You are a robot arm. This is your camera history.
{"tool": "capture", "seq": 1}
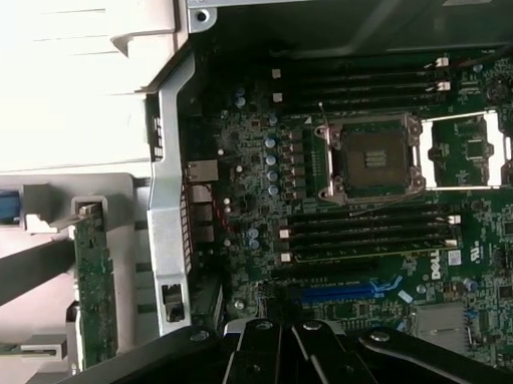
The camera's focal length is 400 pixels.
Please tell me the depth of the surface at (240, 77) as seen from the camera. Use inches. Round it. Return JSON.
{"answer_in": 13}
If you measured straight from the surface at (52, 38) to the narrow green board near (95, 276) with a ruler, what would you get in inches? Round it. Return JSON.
{"answer_in": 9}
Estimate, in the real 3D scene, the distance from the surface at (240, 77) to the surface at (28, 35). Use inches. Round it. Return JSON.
{"answer_in": 8}
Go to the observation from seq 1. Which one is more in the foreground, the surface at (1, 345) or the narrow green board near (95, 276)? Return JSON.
{"answer": "narrow green board near (95, 276)"}
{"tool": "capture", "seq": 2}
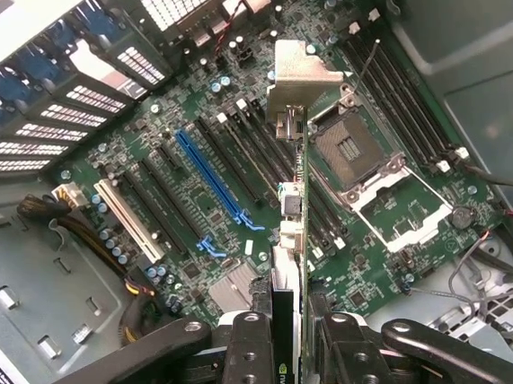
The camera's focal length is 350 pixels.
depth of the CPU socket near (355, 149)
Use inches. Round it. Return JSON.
{"answer_in": 12}
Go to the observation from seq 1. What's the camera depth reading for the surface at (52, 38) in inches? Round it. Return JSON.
{"answer_in": 14}
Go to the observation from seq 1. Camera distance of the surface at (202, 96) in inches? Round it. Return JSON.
{"answer_in": 14}
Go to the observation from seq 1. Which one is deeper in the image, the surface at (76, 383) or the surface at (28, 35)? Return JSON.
{"answer": "surface at (28, 35)"}
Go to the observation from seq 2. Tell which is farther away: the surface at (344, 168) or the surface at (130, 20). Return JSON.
{"answer": "surface at (344, 168)"}
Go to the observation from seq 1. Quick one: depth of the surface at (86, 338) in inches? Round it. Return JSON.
{"answer_in": 12}
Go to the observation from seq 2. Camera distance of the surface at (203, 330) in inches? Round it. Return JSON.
{"answer_in": 4}
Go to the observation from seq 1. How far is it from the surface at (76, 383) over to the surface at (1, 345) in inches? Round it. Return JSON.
{"answer_in": 14}
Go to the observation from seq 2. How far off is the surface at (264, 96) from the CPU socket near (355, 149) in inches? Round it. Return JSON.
{"answer_in": 4}
